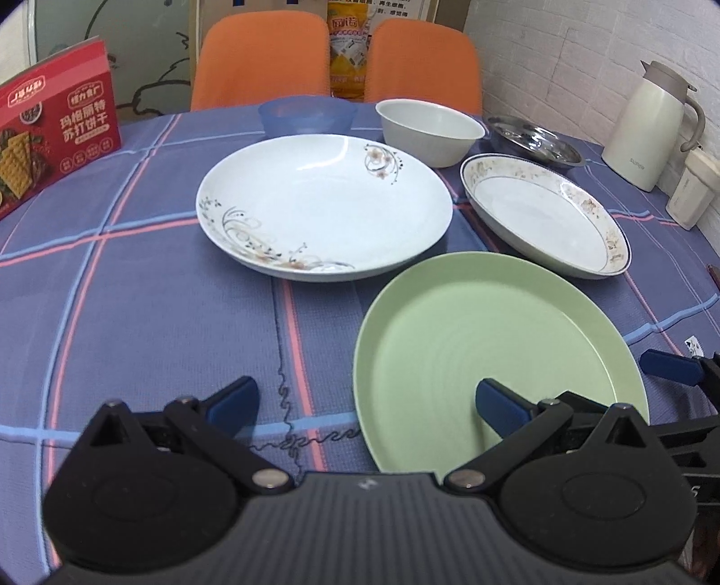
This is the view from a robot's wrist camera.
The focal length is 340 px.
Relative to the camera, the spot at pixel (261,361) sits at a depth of 16 centimetres.
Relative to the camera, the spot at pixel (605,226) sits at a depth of 27 centimetres.
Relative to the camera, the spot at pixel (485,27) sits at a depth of 89 centimetres.
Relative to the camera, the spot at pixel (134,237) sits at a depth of 20 centimetres.
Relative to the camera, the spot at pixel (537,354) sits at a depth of 18 centimetres.
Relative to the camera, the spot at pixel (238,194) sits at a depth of 23 centimetres.
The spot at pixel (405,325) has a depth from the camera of 18 centimetres.
